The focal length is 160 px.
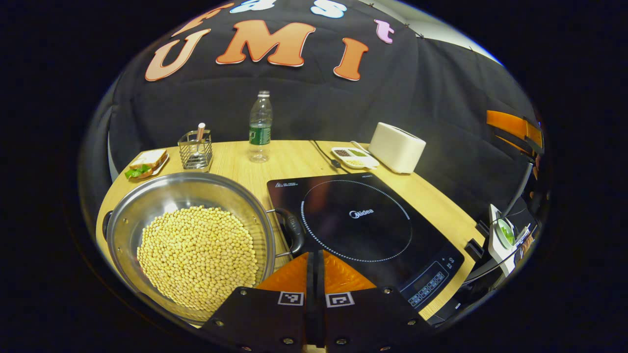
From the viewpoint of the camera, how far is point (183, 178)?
0.21 m

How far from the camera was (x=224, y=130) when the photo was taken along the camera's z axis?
56.8 cm

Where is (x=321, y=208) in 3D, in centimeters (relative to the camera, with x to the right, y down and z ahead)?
(1.3, 5.4, 24.6)

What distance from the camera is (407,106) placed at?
0.77 metres

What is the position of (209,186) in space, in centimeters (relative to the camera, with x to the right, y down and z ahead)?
(-17.7, 1.4, 22.4)

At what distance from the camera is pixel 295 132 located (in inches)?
27.34

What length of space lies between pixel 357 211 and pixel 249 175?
0.28 meters

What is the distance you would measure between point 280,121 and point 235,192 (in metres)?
0.52

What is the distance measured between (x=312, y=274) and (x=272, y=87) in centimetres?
68.6

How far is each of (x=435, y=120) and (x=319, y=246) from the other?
106.4cm

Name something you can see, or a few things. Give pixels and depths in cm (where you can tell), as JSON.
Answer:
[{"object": "induction cooktop", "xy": [362, 228], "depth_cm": 22.1}, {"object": "white toaster", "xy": [396, 146], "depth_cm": 49.4}, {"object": "wire basket", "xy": [195, 149]}, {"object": "pot", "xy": [189, 240], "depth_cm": 15.8}, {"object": "plate", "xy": [159, 168]}, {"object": "water bottle", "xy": [260, 126]}]

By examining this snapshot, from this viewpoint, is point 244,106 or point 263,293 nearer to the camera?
point 263,293

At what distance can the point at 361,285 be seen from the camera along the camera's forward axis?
0.07 m

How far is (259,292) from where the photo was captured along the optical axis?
6.2 centimetres

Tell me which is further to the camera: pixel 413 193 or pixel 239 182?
pixel 413 193

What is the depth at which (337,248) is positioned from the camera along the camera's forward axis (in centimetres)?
18.3

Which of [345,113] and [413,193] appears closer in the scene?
[413,193]

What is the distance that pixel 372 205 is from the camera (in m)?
0.28
